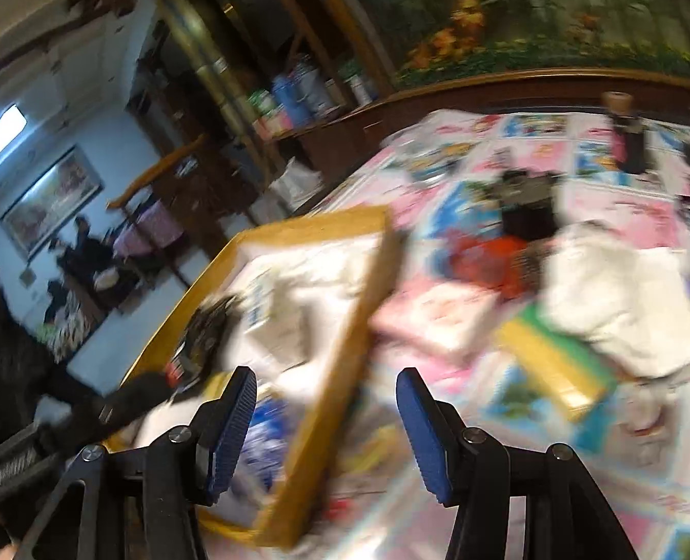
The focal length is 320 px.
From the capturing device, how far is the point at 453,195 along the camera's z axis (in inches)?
14.33

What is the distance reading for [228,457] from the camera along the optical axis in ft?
0.238

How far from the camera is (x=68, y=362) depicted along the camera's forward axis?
3015 millimetres

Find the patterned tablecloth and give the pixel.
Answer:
(637,483)

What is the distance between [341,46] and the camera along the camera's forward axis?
137.9 centimetres

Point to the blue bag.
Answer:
[268,429]

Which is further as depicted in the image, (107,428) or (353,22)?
(353,22)

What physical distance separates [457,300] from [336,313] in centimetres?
11.9

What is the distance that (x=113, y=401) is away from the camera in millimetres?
104

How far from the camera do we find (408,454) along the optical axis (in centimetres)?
16.3

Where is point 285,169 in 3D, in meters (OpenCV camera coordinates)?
(-0.429, -0.816, 2.185)

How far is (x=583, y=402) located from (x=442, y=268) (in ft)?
0.490

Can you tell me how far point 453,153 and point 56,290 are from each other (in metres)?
4.915

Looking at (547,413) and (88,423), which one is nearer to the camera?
(88,423)

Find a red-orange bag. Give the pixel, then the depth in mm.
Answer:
(489, 260), 194 mm

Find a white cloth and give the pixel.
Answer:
(627, 306)

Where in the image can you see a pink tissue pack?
[438,316]

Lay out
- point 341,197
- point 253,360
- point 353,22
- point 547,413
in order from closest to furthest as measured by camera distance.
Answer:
point 547,413, point 253,360, point 341,197, point 353,22

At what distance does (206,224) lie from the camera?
1.082 m

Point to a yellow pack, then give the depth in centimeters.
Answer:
(555, 363), 14.5 centimeters

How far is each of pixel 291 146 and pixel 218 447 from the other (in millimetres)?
2207

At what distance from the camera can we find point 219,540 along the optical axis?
149 millimetres

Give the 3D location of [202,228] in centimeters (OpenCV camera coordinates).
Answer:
(-52.6, -19.6, 107.3)
